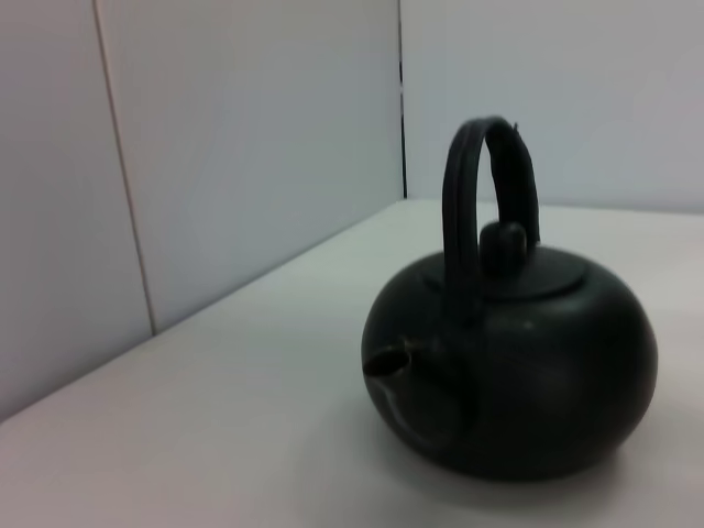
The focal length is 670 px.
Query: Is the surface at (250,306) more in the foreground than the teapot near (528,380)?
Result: Nope
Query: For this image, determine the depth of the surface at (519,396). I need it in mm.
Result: 265
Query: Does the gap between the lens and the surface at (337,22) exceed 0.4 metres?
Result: Yep
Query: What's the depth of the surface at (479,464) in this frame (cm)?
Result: 28.3
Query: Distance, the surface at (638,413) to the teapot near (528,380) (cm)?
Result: 6.1
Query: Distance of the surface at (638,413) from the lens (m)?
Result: 0.289
